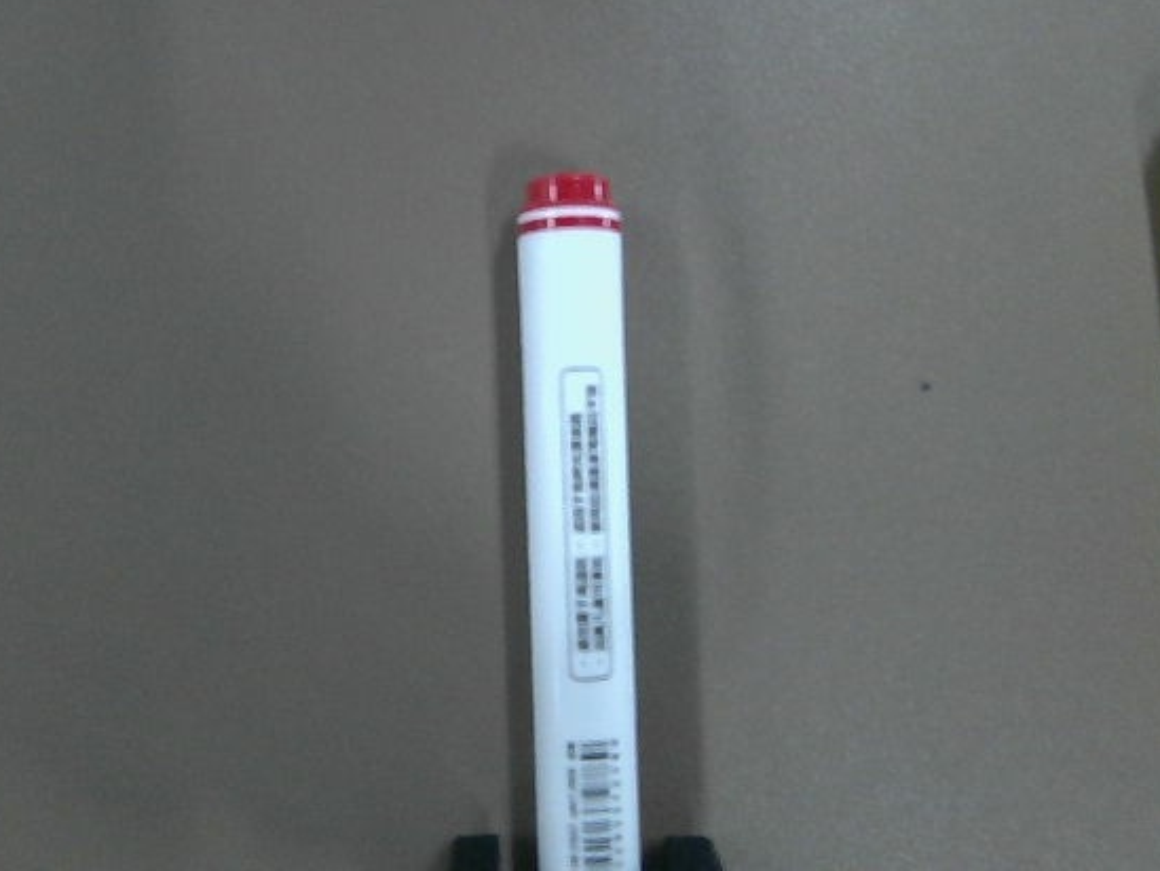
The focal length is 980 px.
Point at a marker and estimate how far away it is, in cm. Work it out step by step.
Location: (569, 258)
Edges: (528, 524), (627, 521)
Apparent span = sqrt((627 - 528)^2 + (524 - 521)^2) = 99 px
Actual span: about 1.5 cm
Distance = focal length * actual span / apparent span = 980 * 1.5 / 99 = 14.8 cm
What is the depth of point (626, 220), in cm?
15.8
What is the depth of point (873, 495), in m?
0.157
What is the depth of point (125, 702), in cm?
15.1
